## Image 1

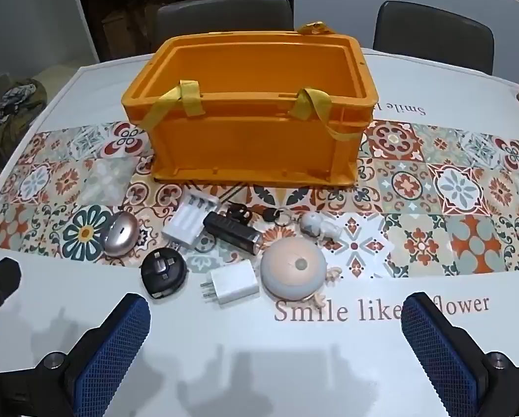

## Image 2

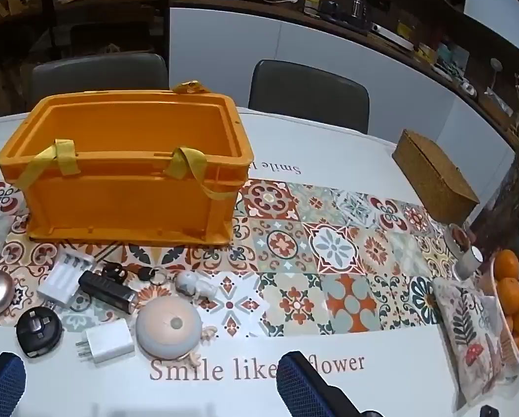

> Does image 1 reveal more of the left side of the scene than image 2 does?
yes
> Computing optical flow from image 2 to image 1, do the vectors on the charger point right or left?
right
